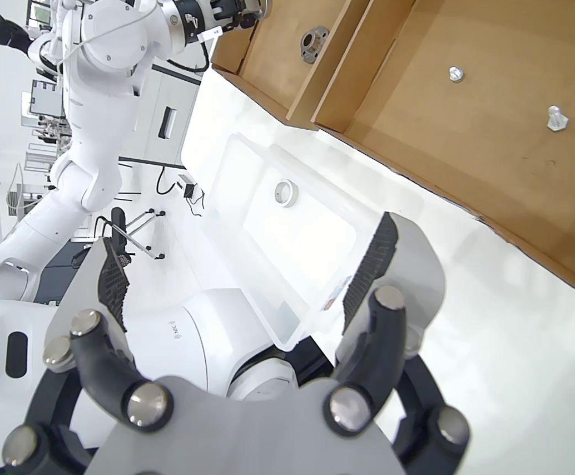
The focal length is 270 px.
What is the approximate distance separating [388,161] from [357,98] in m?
0.103

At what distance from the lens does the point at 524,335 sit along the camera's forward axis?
266mm

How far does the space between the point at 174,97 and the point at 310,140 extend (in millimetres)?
709

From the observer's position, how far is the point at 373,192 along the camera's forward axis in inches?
14.54

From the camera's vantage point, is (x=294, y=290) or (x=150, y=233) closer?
(x=294, y=290)

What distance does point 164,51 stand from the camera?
1.106ft

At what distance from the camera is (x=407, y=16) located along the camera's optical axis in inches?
12.80

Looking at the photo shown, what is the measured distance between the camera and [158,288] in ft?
10.620

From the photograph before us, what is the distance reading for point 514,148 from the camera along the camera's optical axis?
0.265 metres

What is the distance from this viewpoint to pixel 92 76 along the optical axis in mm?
295

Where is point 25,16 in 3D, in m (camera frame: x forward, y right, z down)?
(3.346, -4.229, -3.607)

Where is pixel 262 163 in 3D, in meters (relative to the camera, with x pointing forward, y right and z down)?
(0.513, -0.056, -0.142)

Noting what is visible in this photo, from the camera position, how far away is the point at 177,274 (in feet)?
9.135

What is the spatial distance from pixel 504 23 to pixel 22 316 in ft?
2.266

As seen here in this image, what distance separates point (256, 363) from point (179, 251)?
2.510 meters

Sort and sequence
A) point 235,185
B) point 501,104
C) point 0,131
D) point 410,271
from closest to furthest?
point 410,271, point 501,104, point 235,185, point 0,131

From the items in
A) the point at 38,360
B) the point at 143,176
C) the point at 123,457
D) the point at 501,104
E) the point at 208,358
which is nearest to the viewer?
the point at 123,457

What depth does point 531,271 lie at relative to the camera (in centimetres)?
26.2

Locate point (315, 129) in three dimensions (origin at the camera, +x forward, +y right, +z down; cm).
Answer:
(42.4, 3.9, -17.0)

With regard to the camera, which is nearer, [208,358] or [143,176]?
[208,358]

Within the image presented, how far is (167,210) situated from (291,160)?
2891 millimetres

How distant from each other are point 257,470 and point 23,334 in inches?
17.94

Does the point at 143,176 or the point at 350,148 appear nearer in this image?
the point at 350,148
